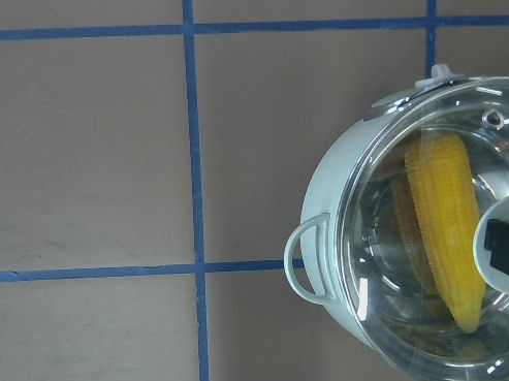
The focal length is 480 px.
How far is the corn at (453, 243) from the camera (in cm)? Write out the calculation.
Real size ≈ 18.3 cm
Endpoints: (430, 134), (472, 331)
Apparent size = √((472 − 430)² + (331 − 134)²) = 201 px
Depth = focal length × real size ÷ apparent size = 480 × 18.3 ÷ 201 = 43.7 cm
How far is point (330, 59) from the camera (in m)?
0.48
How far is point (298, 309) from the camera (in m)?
0.51
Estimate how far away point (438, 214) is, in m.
0.41
